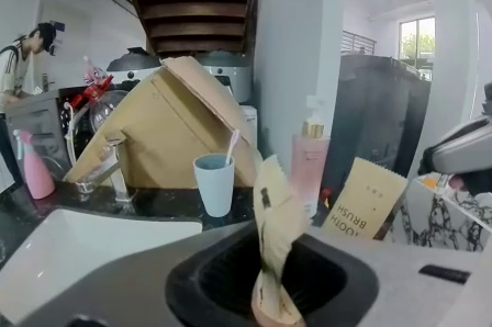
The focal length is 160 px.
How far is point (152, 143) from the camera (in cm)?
34.8
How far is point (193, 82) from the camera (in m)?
0.314
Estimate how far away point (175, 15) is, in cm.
148.8
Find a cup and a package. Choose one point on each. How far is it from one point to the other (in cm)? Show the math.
Cup: pixel (215, 178), depth: about 29.8 cm
Package: pixel (178, 115), depth: about 32.4 cm
Gap in the image plane: about 15.5 cm
Depth gap = 32.4 - 29.8 = 2.6 cm
Total distance = sqrt(gap in the image plane^2 + depth gap^2) = sqrt(15.5^2 + 2.6^2) = 15.7 cm
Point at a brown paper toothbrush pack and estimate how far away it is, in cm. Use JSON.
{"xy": [373, 190], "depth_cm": 12.1}
